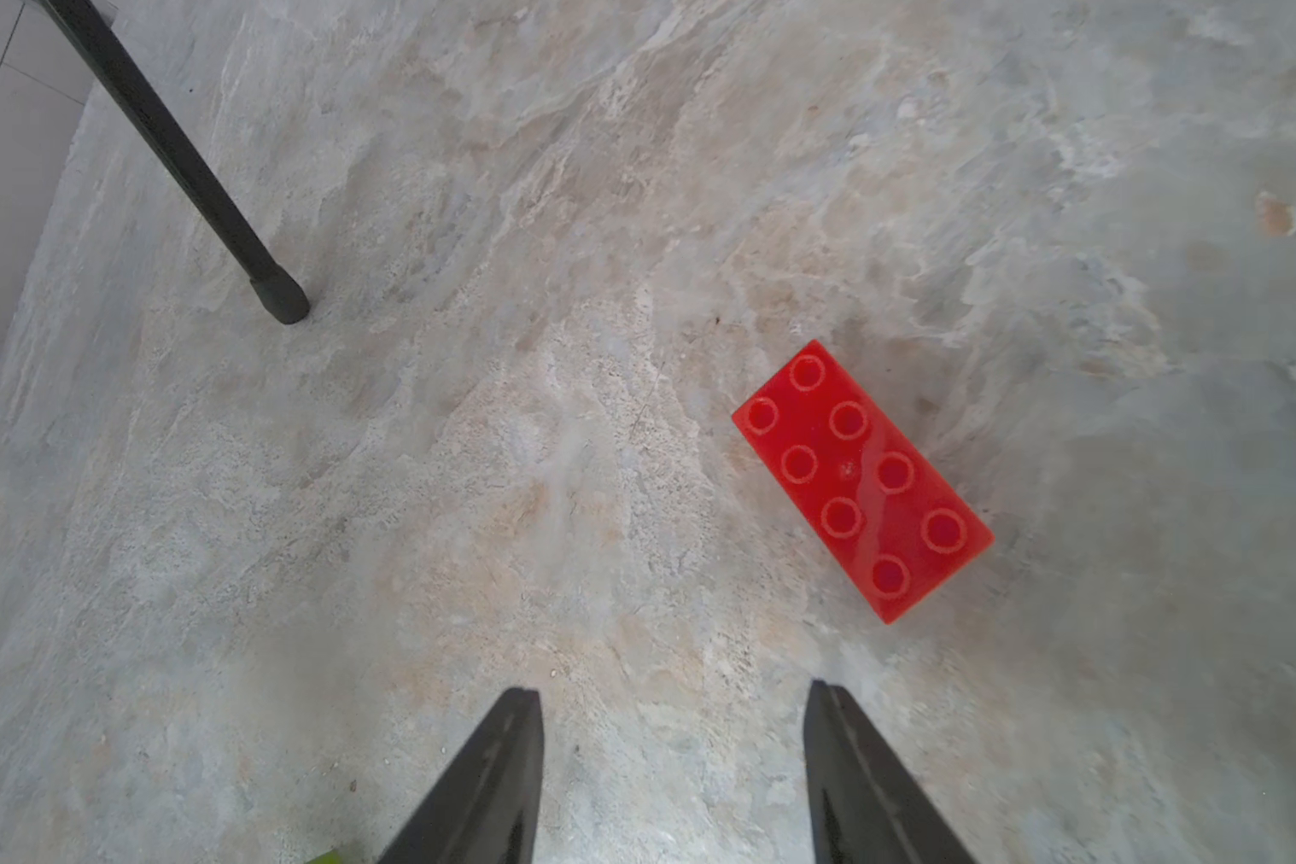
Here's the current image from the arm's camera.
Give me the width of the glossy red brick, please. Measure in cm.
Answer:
3.1
